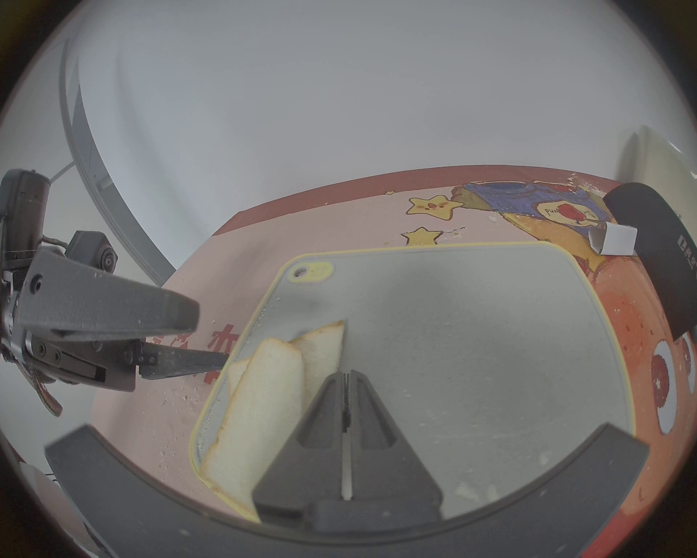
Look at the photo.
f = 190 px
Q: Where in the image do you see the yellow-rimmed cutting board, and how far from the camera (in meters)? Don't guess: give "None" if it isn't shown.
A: x=471, y=350, 0.080 m
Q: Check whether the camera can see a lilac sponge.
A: no
